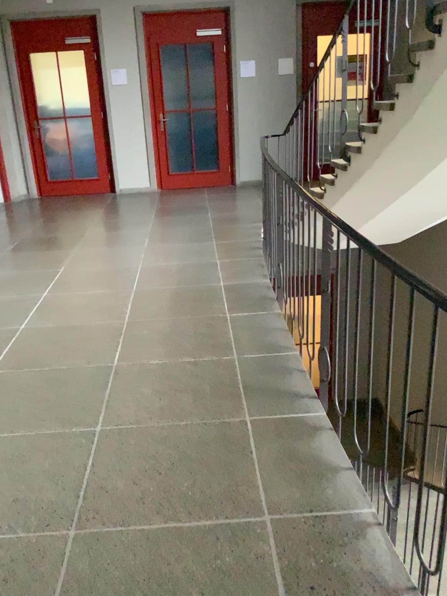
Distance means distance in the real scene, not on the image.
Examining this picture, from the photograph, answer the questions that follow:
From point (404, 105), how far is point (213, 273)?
196cm

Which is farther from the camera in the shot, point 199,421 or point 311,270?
point 311,270

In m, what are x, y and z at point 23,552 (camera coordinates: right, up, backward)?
(-0.67, -0.86, -1.96)

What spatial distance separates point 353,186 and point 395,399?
3098 mm

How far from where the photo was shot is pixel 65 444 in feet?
8.44

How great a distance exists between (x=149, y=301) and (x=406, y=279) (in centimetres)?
278

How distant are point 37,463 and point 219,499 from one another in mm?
802

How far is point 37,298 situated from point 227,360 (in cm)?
183

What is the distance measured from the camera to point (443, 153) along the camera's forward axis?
3871 millimetres

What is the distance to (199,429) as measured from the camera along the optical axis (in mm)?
2664

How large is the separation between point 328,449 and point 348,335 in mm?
504

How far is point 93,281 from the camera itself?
477 centimetres

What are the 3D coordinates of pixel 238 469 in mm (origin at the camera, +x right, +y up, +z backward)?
(63, -692, -2376)

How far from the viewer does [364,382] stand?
2.22 meters

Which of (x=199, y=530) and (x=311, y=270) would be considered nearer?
(x=199, y=530)

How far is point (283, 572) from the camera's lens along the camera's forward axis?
1.85 metres

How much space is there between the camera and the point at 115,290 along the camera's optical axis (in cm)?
457

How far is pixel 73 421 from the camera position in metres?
2.75

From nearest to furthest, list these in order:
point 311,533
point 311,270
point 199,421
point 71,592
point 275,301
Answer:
1. point 71,592
2. point 311,533
3. point 199,421
4. point 311,270
5. point 275,301

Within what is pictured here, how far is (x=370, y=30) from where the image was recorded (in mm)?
4034

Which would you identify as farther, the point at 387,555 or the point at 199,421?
the point at 199,421

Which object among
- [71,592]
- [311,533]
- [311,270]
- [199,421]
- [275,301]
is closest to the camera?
[71,592]

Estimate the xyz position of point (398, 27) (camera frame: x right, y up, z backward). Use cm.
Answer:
(101, 156, -347)
